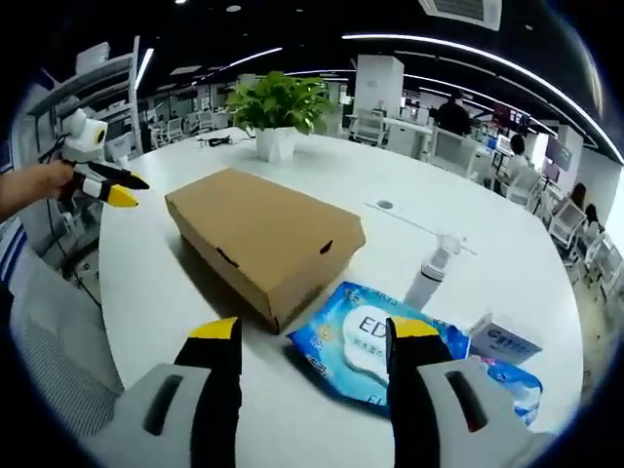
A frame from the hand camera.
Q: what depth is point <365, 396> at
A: 0.135 m.
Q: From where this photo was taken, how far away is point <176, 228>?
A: 0.378 m.
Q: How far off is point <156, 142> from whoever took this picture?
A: 3.823 m.
